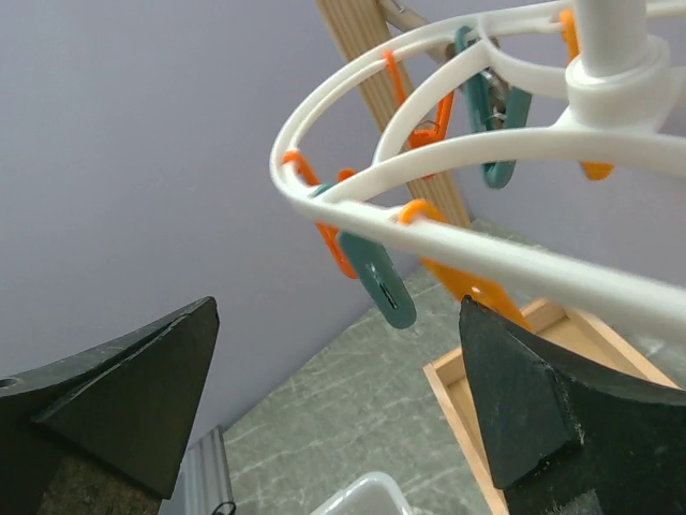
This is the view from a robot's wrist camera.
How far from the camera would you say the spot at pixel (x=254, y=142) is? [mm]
712 mm
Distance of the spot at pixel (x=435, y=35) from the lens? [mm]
211 mm
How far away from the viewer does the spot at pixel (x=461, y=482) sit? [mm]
538 mm
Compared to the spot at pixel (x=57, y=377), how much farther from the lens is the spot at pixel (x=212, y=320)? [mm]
67 mm
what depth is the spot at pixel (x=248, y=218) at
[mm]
749 mm
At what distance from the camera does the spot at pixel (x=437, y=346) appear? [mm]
719 mm
